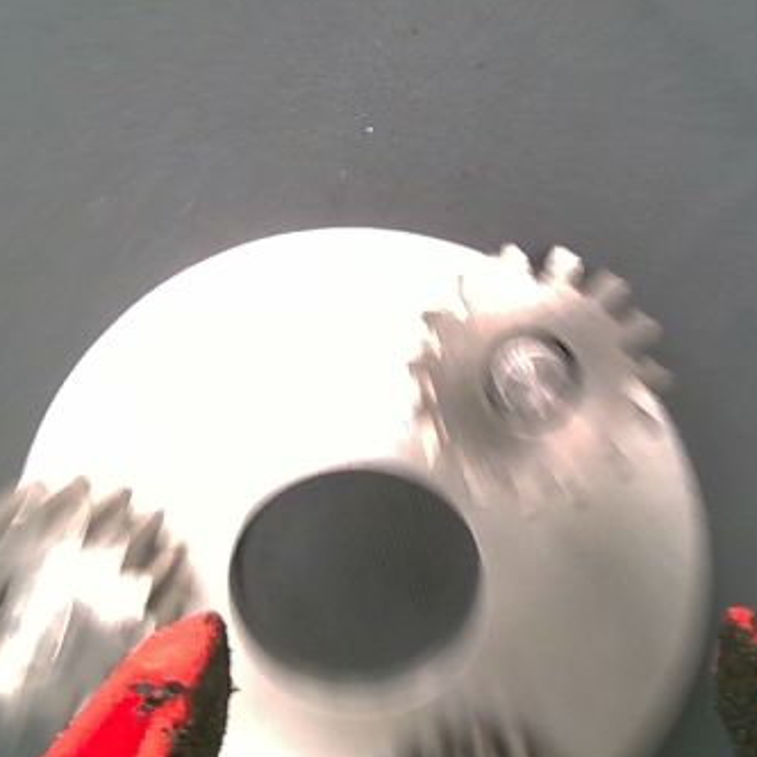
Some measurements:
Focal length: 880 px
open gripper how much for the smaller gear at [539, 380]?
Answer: Best guess: 0.044 m.
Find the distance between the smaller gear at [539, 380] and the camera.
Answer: About 0.159 m from the camera.
